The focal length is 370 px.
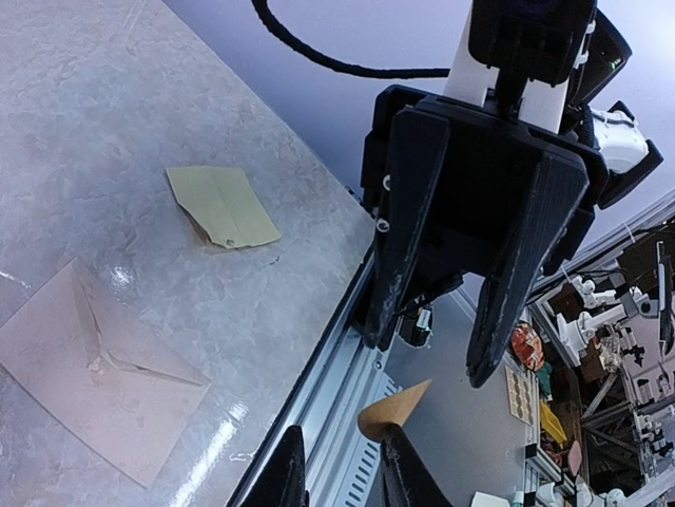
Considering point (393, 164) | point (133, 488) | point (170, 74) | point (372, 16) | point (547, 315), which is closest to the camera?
point (393, 164)

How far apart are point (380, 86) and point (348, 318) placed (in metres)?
0.39

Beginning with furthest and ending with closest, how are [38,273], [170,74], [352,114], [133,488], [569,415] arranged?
1. [569,415]
2. [352,114]
3. [170,74]
4. [38,273]
5. [133,488]

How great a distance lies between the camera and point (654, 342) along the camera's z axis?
3027 millimetres

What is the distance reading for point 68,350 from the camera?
0.23m

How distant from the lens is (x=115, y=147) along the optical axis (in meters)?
0.34

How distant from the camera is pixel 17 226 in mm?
232

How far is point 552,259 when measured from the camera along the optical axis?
0.14 meters

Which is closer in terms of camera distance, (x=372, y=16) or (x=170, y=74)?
(x=170, y=74)

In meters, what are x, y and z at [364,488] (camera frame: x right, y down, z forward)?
(0.027, 0.247, 0.341)

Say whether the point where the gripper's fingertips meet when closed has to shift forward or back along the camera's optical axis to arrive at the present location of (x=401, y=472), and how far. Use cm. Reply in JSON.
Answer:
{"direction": "back", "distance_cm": 2.6}

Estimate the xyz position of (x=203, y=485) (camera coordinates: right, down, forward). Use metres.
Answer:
(-0.108, 0.184, 0.245)

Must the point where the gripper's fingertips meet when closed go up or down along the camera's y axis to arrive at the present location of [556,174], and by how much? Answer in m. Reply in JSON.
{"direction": "up", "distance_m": 0.076}

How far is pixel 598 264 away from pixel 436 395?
40.6cm

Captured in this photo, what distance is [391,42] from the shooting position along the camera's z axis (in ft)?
1.79

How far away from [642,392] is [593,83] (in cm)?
404.6

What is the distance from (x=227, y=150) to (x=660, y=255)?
28.38 inches

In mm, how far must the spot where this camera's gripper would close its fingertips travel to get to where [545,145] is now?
118

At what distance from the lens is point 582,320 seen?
3.652ft

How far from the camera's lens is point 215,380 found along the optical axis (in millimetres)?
306

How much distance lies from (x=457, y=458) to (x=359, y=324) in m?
0.25

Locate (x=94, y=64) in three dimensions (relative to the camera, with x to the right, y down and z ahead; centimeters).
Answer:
(-31.6, -24.5, 36.7)

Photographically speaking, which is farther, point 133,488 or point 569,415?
point 569,415

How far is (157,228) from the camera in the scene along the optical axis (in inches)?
13.35

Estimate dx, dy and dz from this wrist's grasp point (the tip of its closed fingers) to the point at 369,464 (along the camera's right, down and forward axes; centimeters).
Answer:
(3.2, 17.8, 26.9)

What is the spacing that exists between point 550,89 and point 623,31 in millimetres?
554

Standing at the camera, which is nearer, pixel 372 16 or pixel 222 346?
pixel 222 346
